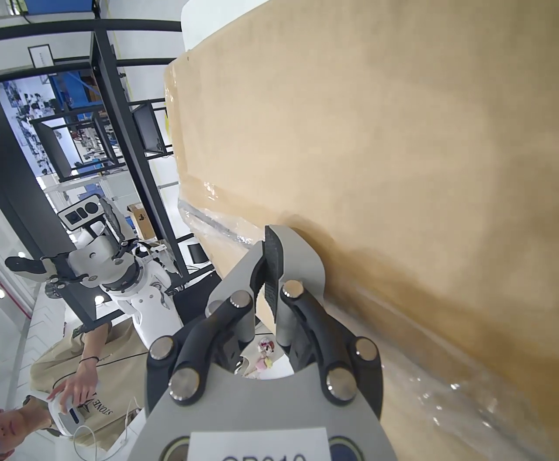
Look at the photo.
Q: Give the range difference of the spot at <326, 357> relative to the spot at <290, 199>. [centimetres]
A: -5.1 centimetres
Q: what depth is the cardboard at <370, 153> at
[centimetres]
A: 7.5 centimetres
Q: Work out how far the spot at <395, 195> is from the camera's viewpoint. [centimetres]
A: 7.3 centimetres
